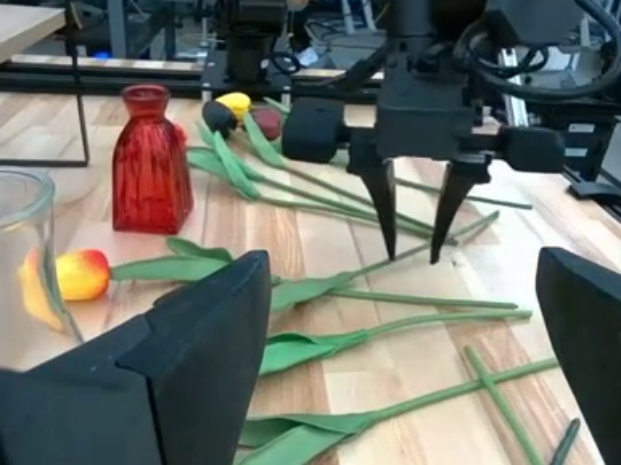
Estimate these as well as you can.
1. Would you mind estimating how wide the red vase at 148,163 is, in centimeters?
The real width of the red vase at 148,163 is roughly 5.4 centimeters.
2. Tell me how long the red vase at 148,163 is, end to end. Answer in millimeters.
Taking its longest dimension, the red vase at 148,163 measures about 119 millimeters.
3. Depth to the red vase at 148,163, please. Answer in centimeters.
The red vase at 148,163 appears at a camera distance of 40.3 centimeters.
